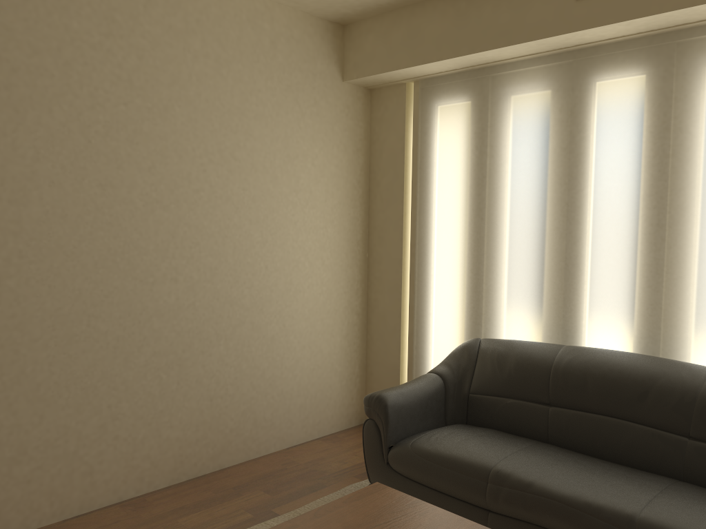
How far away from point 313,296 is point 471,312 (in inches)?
43.8

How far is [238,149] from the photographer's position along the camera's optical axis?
3837 mm

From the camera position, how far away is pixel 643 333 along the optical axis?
10.9 feet

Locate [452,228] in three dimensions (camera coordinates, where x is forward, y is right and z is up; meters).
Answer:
(4.16, 0.68, 0.25)

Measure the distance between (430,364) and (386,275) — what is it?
2.47 ft

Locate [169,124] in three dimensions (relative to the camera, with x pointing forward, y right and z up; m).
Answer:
(3.49, -1.05, 0.80)

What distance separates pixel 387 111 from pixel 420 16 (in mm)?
794

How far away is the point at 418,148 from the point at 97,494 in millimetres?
2962

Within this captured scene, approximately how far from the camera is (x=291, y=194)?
164 inches

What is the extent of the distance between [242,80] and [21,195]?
1.50 m

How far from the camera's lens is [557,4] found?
10.8 feet

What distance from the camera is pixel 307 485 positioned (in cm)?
367

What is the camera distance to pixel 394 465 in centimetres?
322

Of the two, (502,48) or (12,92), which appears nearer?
(12,92)

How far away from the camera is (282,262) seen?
4144 millimetres

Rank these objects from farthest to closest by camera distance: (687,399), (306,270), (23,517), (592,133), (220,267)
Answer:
(306,270)
(220,267)
(592,133)
(23,517)
(687,399)

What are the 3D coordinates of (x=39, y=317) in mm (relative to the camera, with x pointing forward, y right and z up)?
(3053, -1565, -267)

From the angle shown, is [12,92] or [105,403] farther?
[105,403]

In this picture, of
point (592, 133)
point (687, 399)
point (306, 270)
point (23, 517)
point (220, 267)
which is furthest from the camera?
point (306, 270)

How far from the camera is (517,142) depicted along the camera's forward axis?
380cm

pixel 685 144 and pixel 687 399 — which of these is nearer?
pixel 687 399

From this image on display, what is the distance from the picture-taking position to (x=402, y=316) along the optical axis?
4546 mm

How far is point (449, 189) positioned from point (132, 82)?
209 centimetres
